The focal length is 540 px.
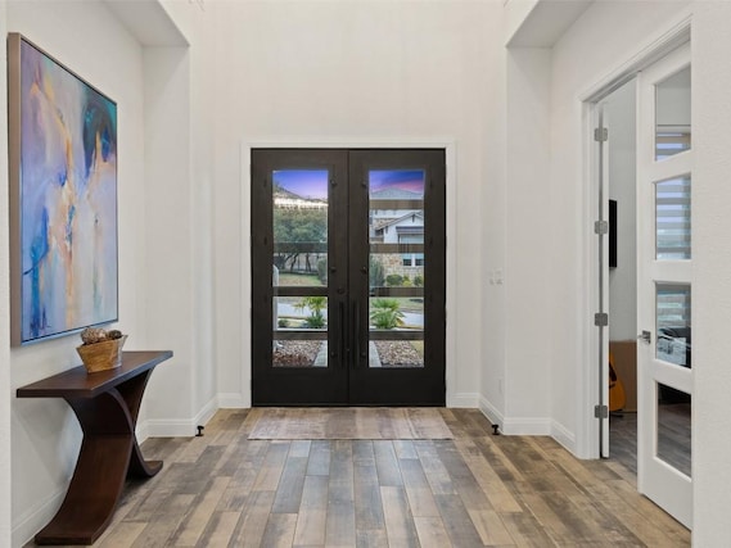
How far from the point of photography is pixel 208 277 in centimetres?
443

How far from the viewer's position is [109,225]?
3217 mm

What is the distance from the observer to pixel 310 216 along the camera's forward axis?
4769 millimetres

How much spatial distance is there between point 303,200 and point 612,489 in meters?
3.16

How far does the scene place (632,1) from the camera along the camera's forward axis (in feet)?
9.49

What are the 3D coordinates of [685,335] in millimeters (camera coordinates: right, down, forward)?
(1520, 293, 2627)

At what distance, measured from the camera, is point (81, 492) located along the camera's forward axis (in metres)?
2.64

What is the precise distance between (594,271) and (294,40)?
10.4 feet

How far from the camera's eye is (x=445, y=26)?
15.6 feet

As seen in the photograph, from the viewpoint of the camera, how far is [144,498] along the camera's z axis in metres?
2.84

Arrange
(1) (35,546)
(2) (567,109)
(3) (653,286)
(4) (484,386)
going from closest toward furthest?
(1) (35,546) → (3) (653,286) → (2) (567,109) → (4) (484,386)

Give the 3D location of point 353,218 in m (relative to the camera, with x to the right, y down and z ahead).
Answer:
(-0.10, -0.49, 4.78)

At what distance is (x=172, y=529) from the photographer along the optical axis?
2.51 metres

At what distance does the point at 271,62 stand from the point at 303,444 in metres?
3.22

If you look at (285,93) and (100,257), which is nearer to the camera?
(100,257)

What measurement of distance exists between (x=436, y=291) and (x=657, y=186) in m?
2.25

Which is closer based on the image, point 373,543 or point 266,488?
point 373,543

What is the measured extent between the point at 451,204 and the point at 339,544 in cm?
312

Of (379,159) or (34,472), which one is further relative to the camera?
(379,159)

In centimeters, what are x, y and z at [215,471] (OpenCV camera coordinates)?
(-91, 119, 325)

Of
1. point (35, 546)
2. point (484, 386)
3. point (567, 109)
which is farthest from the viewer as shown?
point (484, 386)

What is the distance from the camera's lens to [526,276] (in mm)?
4061

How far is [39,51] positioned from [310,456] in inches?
107
